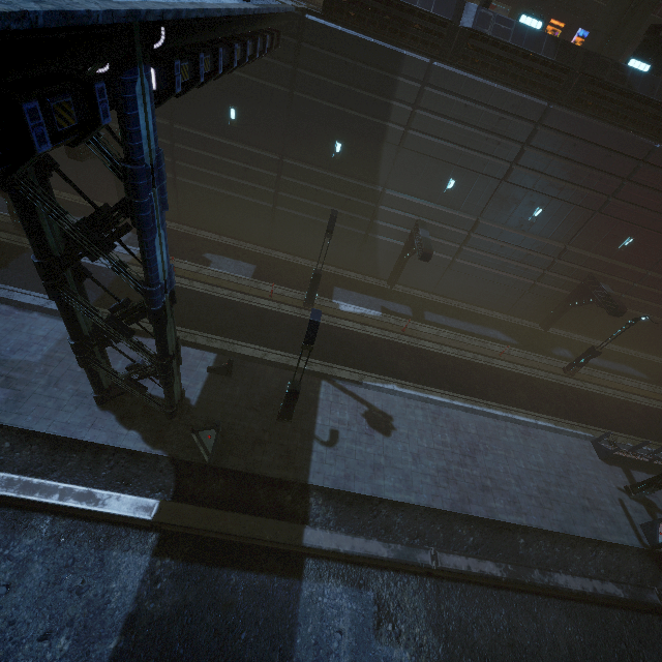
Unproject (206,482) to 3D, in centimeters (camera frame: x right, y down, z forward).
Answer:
(-464, 564, 1231)

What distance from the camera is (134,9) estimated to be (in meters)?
4.01

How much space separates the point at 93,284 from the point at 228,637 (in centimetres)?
1583

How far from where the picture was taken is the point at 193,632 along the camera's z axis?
389 inches

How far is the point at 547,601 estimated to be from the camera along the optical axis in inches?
512

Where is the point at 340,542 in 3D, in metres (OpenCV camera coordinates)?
(0.35, 7.59, 11.88)

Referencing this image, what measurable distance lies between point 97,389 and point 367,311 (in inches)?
557

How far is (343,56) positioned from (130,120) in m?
13.6

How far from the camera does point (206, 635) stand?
32.5 feet

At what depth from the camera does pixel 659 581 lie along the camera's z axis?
14570 mm

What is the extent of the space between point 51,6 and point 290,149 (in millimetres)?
16654

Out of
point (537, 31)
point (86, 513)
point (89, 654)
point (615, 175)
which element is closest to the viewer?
point (89, 654)

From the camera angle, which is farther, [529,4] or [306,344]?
[529,4]

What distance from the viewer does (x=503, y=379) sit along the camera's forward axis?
64.4 feet

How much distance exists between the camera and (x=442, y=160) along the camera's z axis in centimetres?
1775

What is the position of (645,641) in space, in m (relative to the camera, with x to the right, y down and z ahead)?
(12.31, 12.15, 12.94)

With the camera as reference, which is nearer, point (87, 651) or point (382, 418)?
point (87, 651)

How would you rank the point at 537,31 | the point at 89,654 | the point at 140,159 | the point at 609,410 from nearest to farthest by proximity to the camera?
the point at 140,159
the point at 89,654
the point at 537,31
the point at 609,410

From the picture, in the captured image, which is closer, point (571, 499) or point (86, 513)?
point (86, 513)

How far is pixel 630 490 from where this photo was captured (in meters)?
16.1

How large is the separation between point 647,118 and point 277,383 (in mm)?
21920

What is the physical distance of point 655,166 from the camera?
671 inches

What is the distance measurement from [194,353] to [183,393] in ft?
8.11
